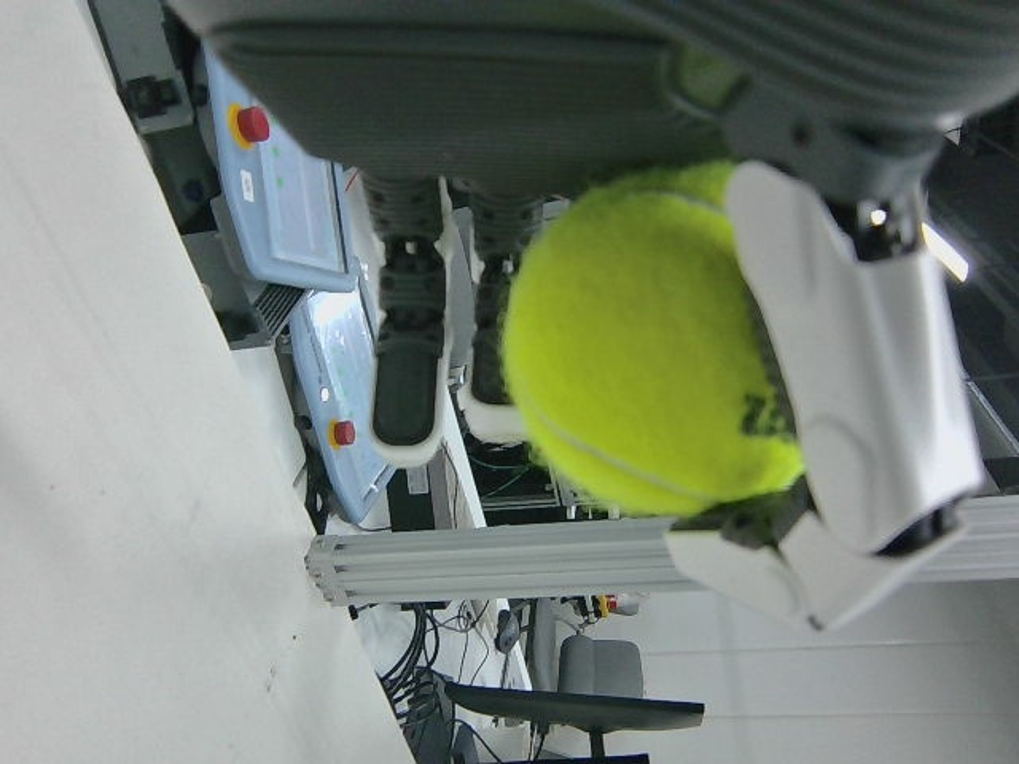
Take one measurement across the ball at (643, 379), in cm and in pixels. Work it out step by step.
True size ≈ 5.0 cm
Endpoints: (599, 190), (675, 514)
Apparent size = √((675 - 599)² + (514 - 190)²) = 333 px
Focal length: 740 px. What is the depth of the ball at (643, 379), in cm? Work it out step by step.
Distance = focal length · true size / apparent size = 740 · 5.0 / 333 = 11.1 cm
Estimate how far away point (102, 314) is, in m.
0.460
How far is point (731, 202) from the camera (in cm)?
8.4
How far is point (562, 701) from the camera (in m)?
0.951
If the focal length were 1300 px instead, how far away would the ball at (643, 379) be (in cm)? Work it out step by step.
Distance = focal length · true size / apparent size = 1300 · 5.0 / 333 = 19.5 cm
